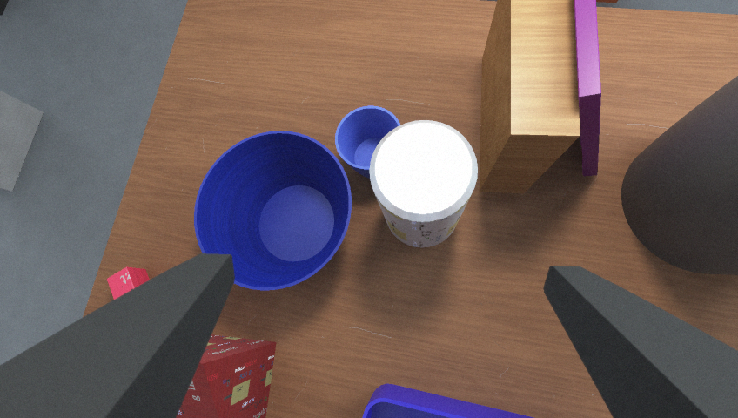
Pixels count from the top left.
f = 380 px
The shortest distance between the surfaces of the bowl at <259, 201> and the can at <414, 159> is 21mm.
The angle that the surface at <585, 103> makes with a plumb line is 0°.
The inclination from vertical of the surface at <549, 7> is 90°.
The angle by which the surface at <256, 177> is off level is 67°.
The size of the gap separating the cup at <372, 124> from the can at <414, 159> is 8mm.
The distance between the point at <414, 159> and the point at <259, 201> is 185mm.
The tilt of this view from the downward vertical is 15°.
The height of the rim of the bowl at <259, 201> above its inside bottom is 63mm.
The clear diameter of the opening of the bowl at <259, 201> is 124mm.
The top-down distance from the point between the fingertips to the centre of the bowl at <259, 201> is 123mm.
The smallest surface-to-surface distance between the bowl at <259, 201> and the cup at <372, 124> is 10mm.
